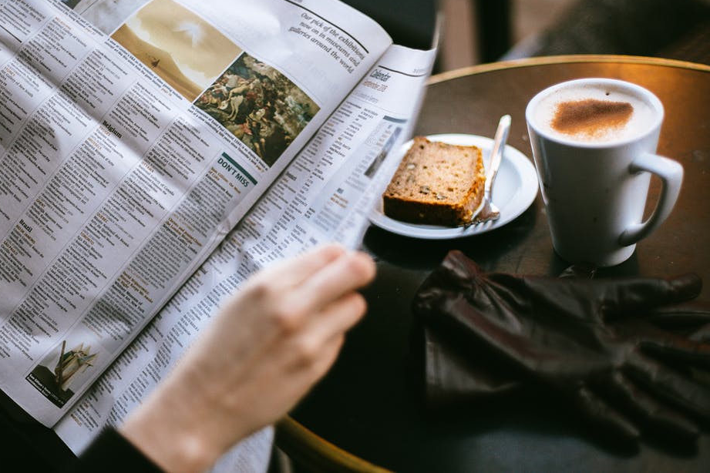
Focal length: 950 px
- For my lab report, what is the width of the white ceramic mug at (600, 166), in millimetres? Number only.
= 100
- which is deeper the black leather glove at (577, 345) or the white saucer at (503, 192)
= white saucer
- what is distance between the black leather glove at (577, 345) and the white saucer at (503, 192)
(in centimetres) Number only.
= 20.6
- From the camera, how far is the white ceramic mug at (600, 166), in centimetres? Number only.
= 66.3
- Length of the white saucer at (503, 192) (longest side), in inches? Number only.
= 5.4
